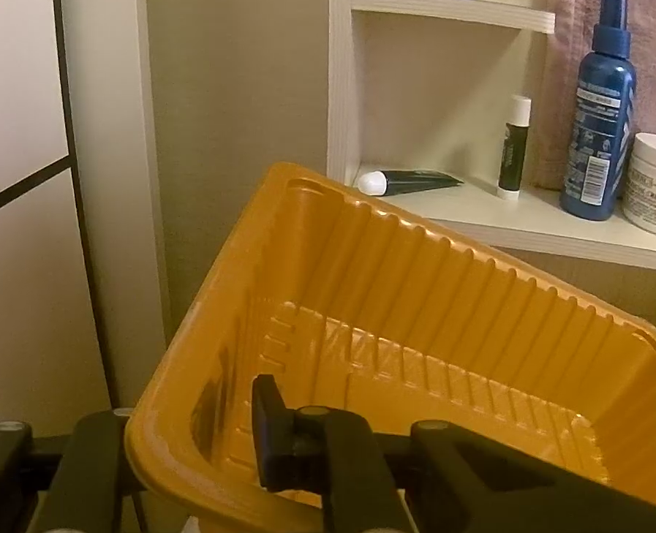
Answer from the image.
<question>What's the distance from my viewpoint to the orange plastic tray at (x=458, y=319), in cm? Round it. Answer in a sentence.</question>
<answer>From the lens, the orange plastic tray at (x=458, y=319) is about 29 cm away.</answer>
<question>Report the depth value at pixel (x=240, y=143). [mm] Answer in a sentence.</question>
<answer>The distance between the lens and pixel (x=240, y=143) is 435 mm.</answer>
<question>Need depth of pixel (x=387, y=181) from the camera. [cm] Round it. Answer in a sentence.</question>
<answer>Pixel (x=387, y=181) lies at roughly 35 cm from the camera.</answer>
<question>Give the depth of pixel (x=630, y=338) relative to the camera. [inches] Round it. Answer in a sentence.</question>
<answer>The z-distance from the camera to pixel (x=630, y=338) is 11 in.</answer>
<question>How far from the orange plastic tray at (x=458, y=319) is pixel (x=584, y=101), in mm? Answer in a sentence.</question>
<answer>Measured in 3D, the distance from pixel (x=584, y=101) to the orange plastic tray at (x=458, y=319) is 168 mm.</answer>
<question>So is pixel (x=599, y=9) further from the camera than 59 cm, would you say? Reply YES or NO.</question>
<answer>NO.</answer>
